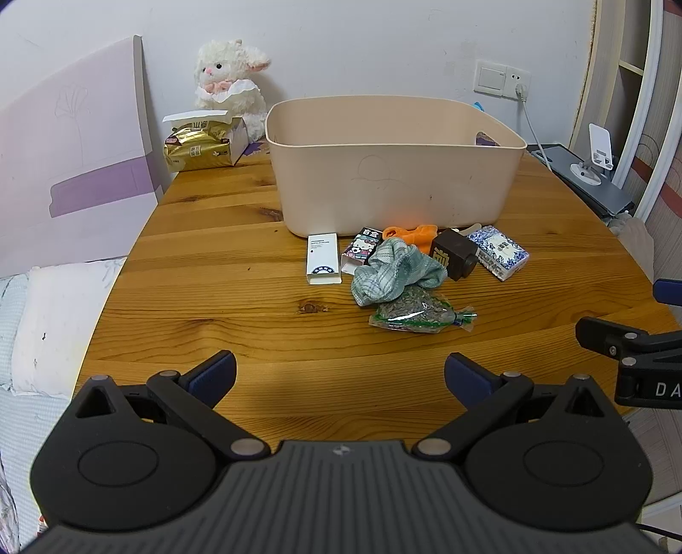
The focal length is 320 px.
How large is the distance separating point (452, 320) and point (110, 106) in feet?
2.572

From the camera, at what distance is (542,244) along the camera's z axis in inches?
14.23

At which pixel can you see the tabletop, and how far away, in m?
[204,272], 0.328 m

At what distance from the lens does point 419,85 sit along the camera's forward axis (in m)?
0.649

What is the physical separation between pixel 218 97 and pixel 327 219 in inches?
15.83

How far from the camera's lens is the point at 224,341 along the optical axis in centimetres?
26.7

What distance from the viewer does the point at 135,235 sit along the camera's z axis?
69.7 cm

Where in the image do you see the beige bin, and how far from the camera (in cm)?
[396, 182], 30.2 cm

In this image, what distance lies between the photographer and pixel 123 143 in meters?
0.551

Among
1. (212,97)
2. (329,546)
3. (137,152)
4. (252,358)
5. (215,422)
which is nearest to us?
(329,546)

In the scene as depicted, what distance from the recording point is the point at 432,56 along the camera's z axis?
59.5cm

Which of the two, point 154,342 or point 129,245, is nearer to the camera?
point 154,342

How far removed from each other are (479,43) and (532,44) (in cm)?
17.0

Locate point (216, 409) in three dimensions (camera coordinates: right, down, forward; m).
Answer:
(-0.098, 0.102, 0.221)

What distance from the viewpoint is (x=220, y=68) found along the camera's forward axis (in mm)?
481

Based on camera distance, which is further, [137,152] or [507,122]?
[507,122]

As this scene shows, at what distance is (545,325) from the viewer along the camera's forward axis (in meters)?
0.272

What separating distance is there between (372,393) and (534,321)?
0.589 ft

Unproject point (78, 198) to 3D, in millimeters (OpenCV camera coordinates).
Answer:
(-685, -207, 597)
